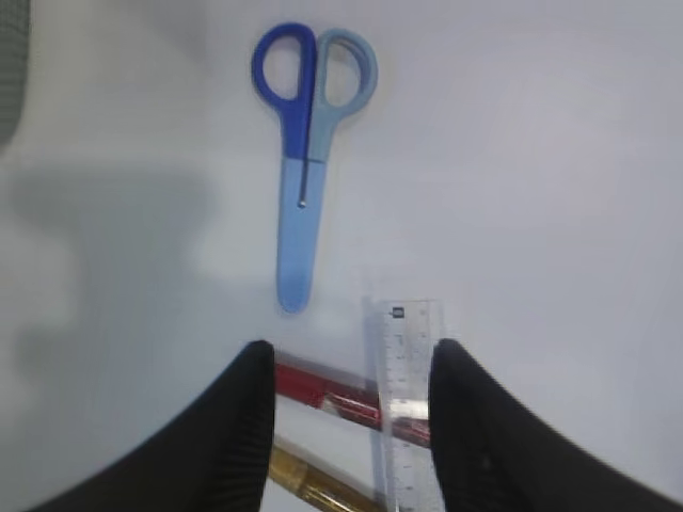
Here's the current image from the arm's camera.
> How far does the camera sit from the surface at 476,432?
around 8.4 cm
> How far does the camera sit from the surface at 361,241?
around 23.6 cm
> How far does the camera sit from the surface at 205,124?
around 23.1 cm
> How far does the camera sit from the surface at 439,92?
around 22.4 cm
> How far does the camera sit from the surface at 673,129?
around 22.1 cm
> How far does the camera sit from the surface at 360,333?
around 24.2 cm
